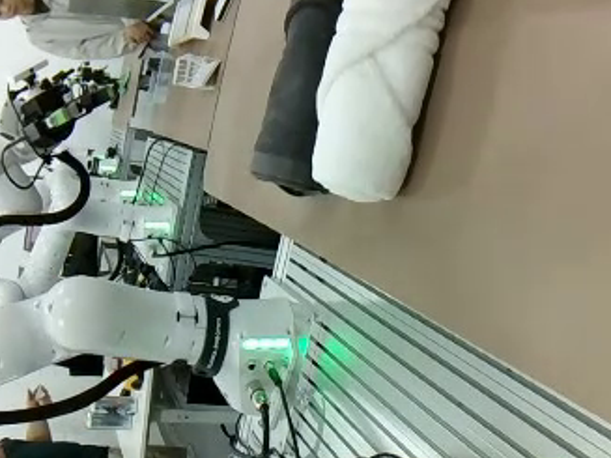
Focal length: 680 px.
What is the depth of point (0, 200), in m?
1.08
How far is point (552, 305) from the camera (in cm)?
39.7
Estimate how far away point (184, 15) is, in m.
2.45
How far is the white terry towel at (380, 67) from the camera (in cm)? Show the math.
Real size ≈ 8.3 cm
Edge pixels: (328, 55), (428, 79)
Size in pixels = √((428 - 328)² + (79 - 55)²) = 103 px
Distance from the camera = focal length · real size / size in pixels = 680 · 8.3 / 103 = 54.8 cm
